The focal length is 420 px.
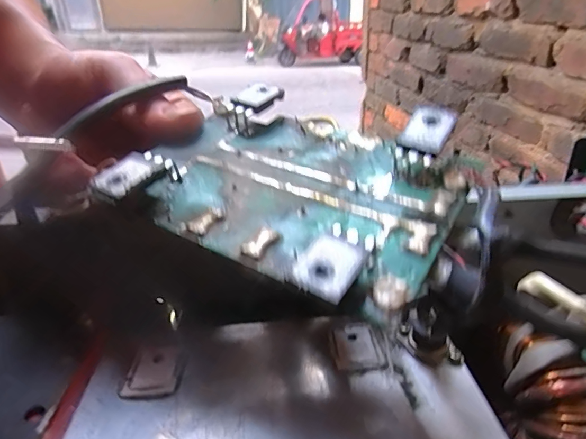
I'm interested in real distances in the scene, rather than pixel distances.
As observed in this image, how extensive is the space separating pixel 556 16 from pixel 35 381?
80.8 cm

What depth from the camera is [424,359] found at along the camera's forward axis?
167mm

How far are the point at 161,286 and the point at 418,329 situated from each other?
0.425 ft

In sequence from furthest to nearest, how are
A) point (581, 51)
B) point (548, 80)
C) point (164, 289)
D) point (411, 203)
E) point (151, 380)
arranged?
1. point (548, 80)
2. point (581, 51)
3. point (164, 289)
4. point (151, 380)
5. point (411, 203)

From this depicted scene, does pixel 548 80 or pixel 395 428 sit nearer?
pixel 395 428

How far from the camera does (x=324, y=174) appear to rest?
159 millimetres

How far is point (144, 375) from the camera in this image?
0.169m

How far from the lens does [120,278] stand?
0.210m

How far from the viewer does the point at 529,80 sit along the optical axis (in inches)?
28.46

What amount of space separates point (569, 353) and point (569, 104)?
61.7 cm

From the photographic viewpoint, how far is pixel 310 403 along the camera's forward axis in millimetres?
154

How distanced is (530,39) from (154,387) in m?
0.808

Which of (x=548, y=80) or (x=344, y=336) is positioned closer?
(x=344, y=336)

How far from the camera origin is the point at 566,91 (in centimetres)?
64.1

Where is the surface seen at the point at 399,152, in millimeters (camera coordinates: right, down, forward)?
(40, -25, 152)

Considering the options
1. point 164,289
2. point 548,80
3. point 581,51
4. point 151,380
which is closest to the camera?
point 151,380

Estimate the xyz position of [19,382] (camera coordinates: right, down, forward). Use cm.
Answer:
(-9.6, 5.8, 15.4)

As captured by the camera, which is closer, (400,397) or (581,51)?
(400,397)

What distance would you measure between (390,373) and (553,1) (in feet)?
2.425

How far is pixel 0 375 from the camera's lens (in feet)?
0.514

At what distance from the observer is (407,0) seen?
1169mm

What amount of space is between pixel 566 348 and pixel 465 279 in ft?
0.299

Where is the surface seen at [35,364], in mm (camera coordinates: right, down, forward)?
(-94, 54, 161)
